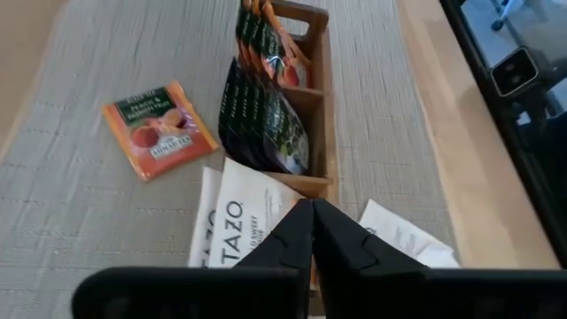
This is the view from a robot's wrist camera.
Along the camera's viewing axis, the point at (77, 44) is 262 mm out.
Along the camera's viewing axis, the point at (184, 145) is 238 mm out.
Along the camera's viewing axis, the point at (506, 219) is 275 mm out.
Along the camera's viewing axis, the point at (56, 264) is 182 mm out.
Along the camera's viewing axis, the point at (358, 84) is 314 mm out.
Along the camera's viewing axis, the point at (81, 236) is 193 mm out.
